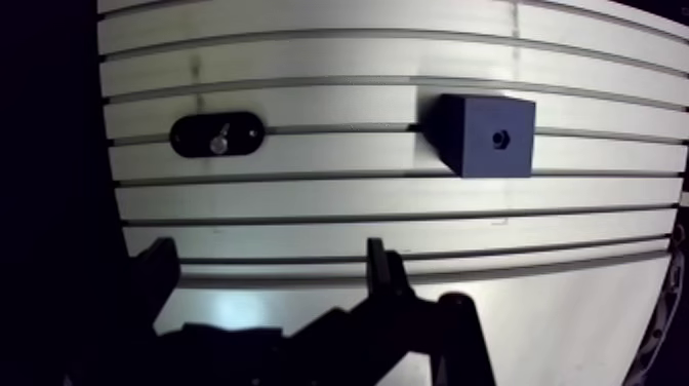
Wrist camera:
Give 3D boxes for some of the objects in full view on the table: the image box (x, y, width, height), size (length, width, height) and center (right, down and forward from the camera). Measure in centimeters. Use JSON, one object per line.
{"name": "dark blue block", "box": [420, 94, 115, 84], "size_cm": [9.6, 7.4, 7.1], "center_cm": [13.1, -6.1, 37.4]}

